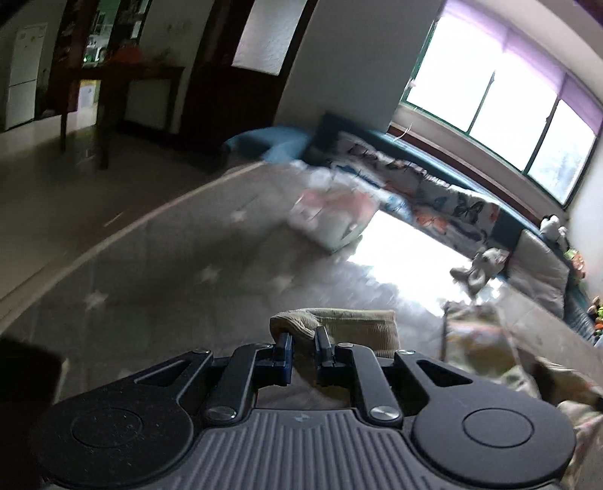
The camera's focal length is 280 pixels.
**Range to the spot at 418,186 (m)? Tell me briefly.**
1.54 metres from the camera.

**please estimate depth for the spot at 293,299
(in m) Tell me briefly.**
0.28 metres, roughly.

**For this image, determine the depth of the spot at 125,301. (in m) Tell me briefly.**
Roughly 0.20 metres from the viewpoint.

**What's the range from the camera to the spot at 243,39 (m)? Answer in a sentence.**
The spot at 243,39 sits about 1.80 metres away.

